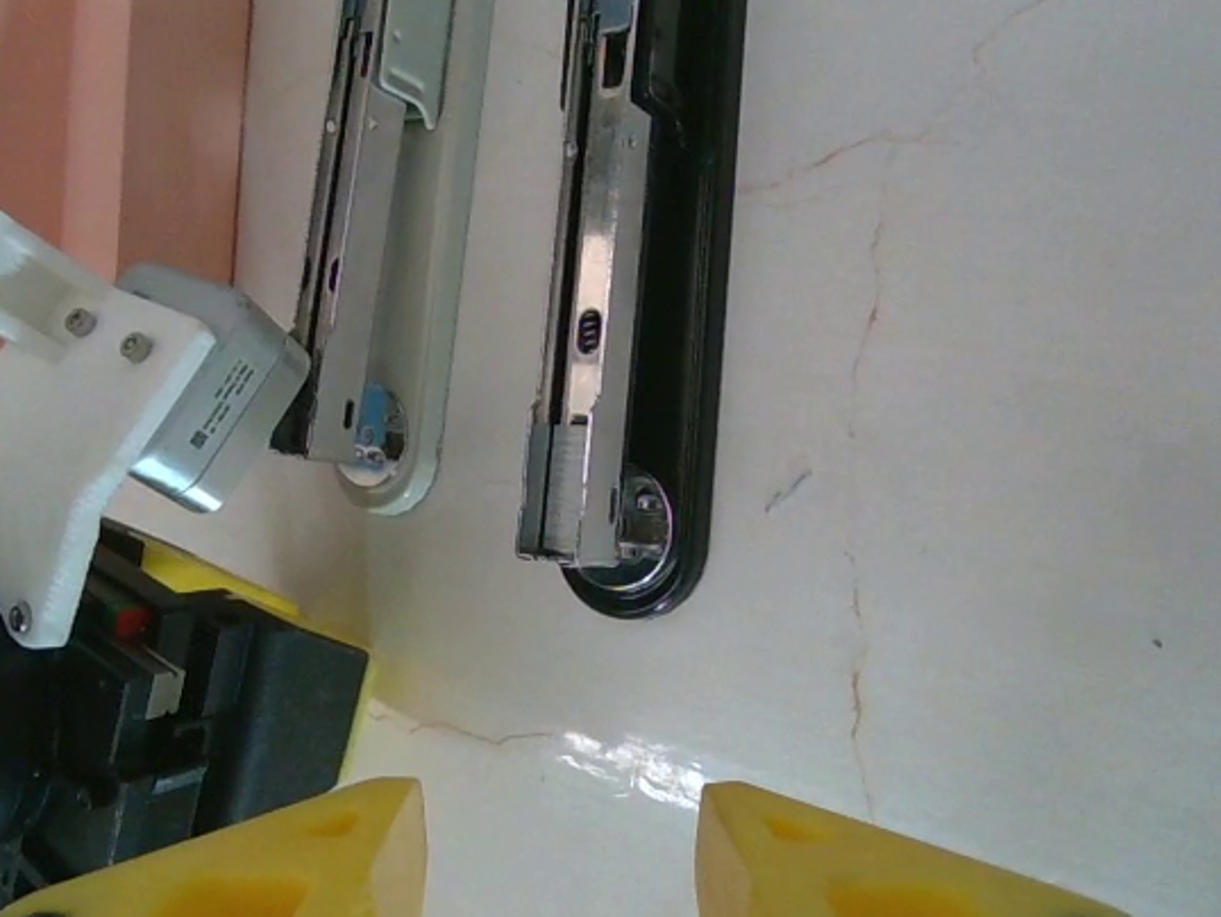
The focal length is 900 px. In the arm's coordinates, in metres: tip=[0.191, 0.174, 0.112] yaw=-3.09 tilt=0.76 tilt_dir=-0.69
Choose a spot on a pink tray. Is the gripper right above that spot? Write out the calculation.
Pink tray: pixel (100, 116)
Where the gripper would land: (854, 681)
Gap right in the picture ≈ -0.287 m
Gap up in the picture ≈ 0.187 m
Picture right, in the arm's axes = (cos(yaw), sin(yaw)) = (cos(-3.09), sin(-3.09)) = (-0.999, -0.052)
Picture up, in the arm's axes = (-sin(yaw), cos(yaw)) = (0.052, -0.999)
Move = gap right × picture right + gap up × picture up = -0.287 × (-0.999, -0.052) + 0.187 × (0.052, -0.999) = (0.296, -0.172) m
Target = tip + move = (0.191, 0.174) + (0.296, -0.172) = (0.487, 0.002) m
Length of the move = √(0.296² + (-0.172)²) = 0.342 m
Lined up (within 0.02 m)? 0.342 ≥ 0.02, so no
